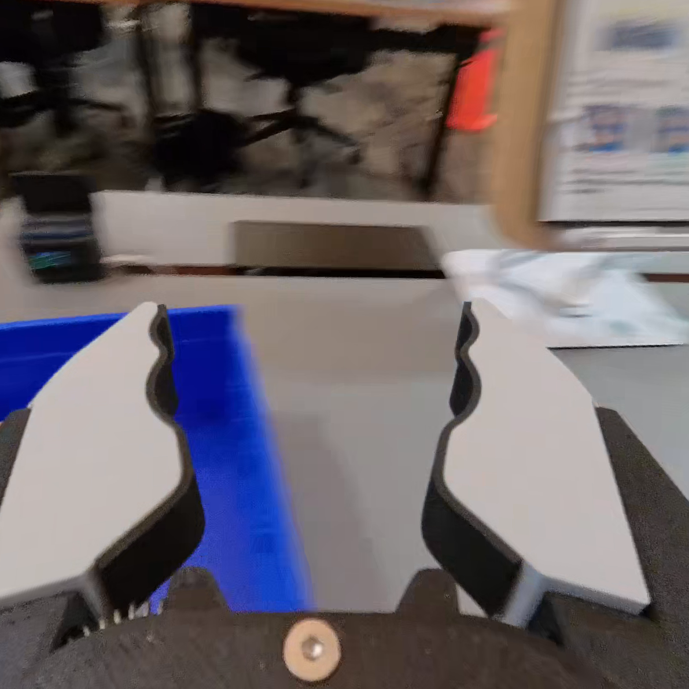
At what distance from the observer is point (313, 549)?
1.013 feet

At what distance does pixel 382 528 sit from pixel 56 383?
0.28 m

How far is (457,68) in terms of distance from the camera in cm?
184.2

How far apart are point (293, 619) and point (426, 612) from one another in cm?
1.6

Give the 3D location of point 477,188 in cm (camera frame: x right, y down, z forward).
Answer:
(64.6, -77.4, 232.7)

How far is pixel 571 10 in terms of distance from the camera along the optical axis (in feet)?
1.03

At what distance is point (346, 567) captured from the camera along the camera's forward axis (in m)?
0.30

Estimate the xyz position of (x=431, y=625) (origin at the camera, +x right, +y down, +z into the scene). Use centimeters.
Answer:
(0.9, 3.1, 5.4)

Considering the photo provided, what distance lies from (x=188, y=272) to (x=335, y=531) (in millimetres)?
323

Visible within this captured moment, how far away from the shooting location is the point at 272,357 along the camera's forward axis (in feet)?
1.39

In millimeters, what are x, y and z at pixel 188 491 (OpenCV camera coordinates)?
(-25, 23, 72)

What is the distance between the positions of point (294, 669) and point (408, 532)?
0.970ft

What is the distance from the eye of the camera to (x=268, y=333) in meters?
0.44

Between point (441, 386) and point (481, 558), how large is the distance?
362mm

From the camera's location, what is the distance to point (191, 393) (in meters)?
0.35

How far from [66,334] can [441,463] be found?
28.7cm

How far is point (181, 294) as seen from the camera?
0.47 m

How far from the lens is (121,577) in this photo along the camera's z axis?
6.3 centimetres
